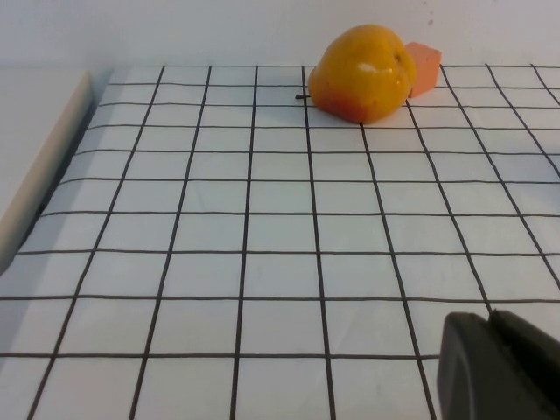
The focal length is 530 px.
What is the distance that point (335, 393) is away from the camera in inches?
10.50

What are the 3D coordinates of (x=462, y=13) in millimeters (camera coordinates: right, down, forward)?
(180, -202, 534)

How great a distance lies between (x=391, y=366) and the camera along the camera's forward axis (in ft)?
0.92

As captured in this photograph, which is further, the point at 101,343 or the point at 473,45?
the point at 473,45

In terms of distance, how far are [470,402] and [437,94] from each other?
46.9 centimetres

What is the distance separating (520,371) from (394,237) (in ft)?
0.88

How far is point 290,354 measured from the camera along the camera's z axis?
28.3cm

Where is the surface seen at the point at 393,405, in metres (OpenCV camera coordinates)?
(0.055, 0.093, 0.262)

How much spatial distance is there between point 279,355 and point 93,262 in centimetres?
13.4

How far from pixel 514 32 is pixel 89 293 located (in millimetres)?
484

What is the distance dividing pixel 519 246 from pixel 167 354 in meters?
0.23

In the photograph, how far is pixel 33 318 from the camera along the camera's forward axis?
0.980 ft

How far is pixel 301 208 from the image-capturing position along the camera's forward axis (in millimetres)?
378

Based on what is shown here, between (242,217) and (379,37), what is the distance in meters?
0.19

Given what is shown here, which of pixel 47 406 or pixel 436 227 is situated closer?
pixel 47 406

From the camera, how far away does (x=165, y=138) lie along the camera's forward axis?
17.53 inches

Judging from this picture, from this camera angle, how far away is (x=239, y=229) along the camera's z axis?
35.9 centimetres

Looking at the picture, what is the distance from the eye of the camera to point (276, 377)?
0.896 feet

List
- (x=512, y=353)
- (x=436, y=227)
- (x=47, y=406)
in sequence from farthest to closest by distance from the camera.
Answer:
(x=436, y=227), (x=47, y=406), (x=512, y=353)

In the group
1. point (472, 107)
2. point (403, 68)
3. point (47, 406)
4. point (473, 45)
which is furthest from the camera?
point (473, 45)

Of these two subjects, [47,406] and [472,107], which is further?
[472,107]

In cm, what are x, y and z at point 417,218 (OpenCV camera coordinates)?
(9.5, 0.2, 37.2)

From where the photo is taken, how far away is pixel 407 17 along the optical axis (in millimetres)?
533
